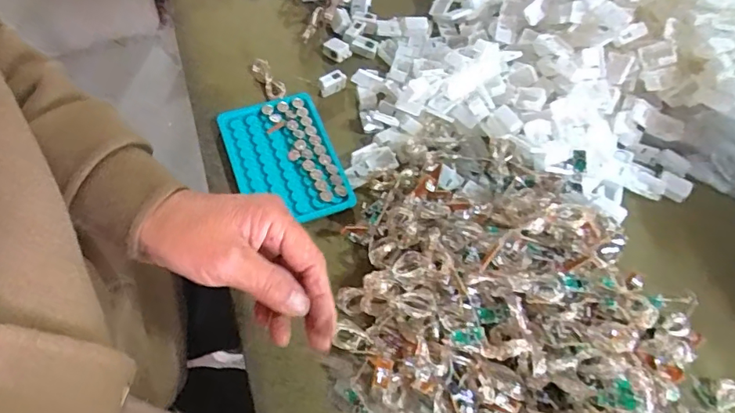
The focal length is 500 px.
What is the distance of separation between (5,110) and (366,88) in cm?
33.9

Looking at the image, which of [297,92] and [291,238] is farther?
[297,92]

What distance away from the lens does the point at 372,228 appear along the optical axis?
1.355ft

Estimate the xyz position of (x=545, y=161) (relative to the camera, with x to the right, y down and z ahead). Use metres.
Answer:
(0.148, -0.040, 0.454)

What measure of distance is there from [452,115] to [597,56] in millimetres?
137

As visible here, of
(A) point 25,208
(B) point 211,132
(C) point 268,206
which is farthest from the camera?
(B) point 211,132

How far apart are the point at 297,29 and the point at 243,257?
324 mm

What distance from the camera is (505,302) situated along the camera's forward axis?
0.369 metres

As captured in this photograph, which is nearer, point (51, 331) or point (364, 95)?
point (51, 331)

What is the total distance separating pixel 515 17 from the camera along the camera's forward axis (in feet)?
1.640

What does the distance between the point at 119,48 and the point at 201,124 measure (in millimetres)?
1024

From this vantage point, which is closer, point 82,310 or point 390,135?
point 82,310

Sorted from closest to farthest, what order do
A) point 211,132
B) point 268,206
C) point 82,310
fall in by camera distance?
point 82,310
point 268,206
point 211,132

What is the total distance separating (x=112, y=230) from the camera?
11.43 inches

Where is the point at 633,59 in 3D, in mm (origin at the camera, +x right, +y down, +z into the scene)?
(227, -130, 464)

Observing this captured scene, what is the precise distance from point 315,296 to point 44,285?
14.9 centimetres

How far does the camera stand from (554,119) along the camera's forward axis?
0.457 meters

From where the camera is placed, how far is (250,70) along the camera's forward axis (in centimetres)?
49.0

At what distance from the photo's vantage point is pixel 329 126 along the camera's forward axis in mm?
480

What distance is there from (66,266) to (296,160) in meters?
0.248

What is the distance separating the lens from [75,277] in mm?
228

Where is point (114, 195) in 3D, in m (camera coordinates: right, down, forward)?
(-0.154, -0.006, 0.285)

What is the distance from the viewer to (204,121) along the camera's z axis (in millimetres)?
460
